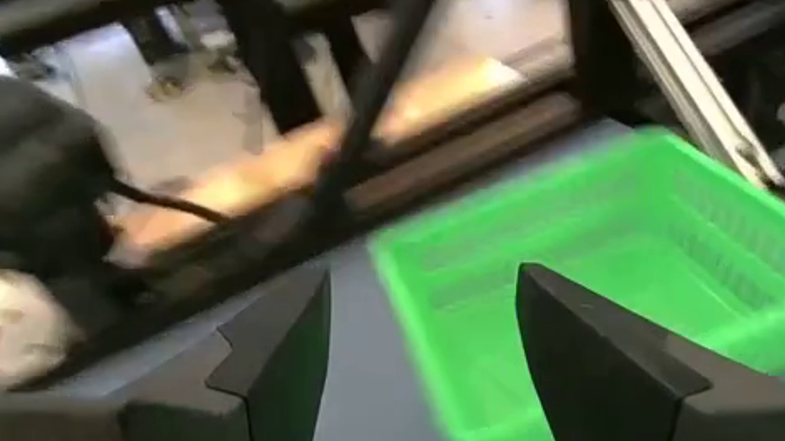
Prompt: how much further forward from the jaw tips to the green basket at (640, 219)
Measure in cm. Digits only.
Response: 16.4

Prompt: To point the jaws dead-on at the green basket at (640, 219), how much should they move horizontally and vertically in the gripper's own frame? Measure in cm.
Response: 12.9 right, 4.9 down

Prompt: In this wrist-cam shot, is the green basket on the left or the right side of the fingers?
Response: right

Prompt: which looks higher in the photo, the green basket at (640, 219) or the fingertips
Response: the green basket at (640, 219)

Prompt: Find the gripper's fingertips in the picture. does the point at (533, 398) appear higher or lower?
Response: lower

